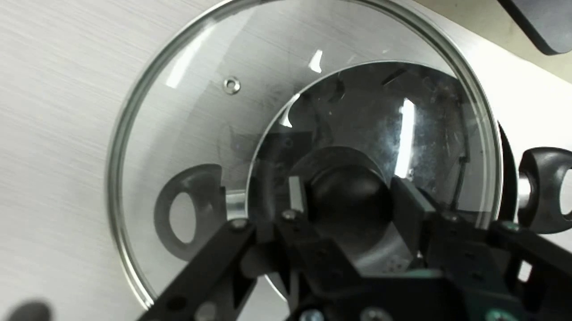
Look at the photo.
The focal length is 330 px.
Depth comparison of the surface at (319, 274) and the surface at (317, 134): the farther is the surface at (317, 134).
Depth comparison of the surface at (336, 281) and the surface at (123, 22): the farther is the surface at (123, 22).
Depth comparison of the surface at (318, 96) and the surface at (178, 153): the farther is the surface at (178, 153).
The direct distance between the surface at (336, 281) and the surface at (257, 45) works out to 12.1 inches.
The distance from the camera to the surface at (257, 45) comes out to 13.7 inches.
Going straight from the surface at (317, 134) to the surface at (178, 153) covers 8.0 inches.
